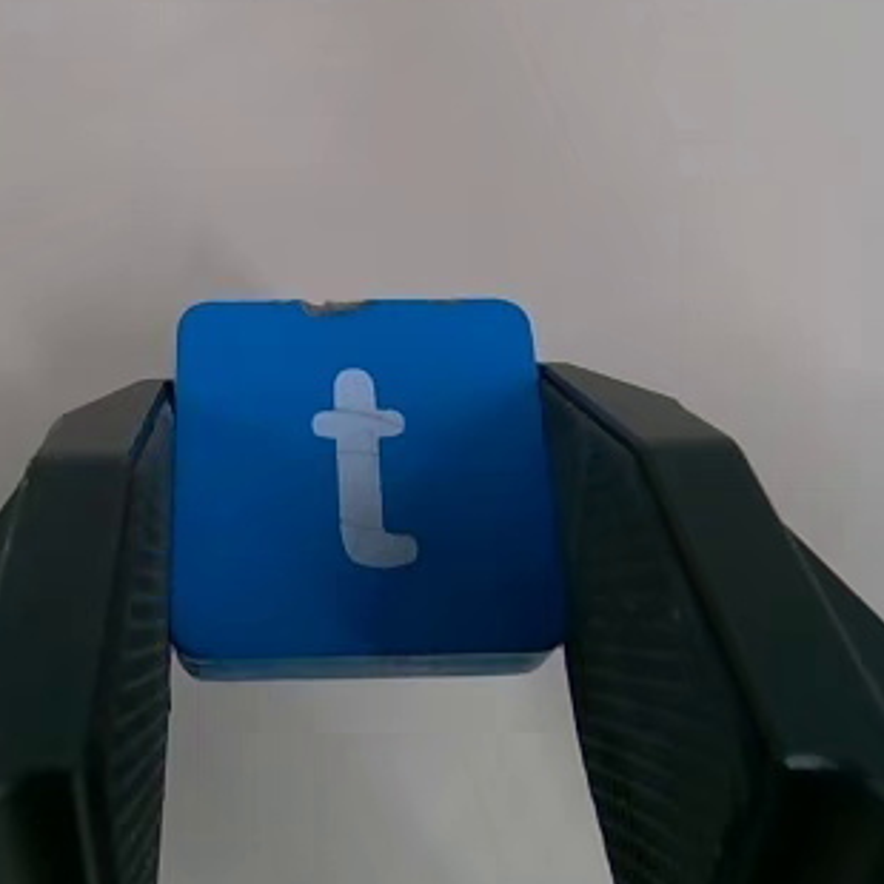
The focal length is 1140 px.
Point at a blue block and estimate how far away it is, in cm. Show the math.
Location: (360, 449)
Endpoints: (364, 307), (368, 672)
Span in pixels = sqrt((368 - 364)^2 + (672 - 307)^2) = 365 px
Real span ≈ 3.2 cm
Depth = focal length * real span / span in pixels = 1140 * 3.2 / 365 = 10.0 cm
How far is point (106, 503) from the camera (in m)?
0.072
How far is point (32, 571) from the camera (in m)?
0.067
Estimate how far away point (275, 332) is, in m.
0.103
